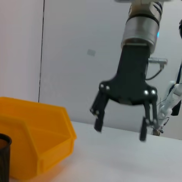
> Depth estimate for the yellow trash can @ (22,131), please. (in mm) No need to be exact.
The camera is 391 mm from the yellow trash can @ (22,131).
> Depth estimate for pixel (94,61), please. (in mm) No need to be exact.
The camera is 839 mm from pixel (94,61).
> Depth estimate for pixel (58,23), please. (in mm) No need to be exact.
The camera is 856 mm from pixel (58,23).
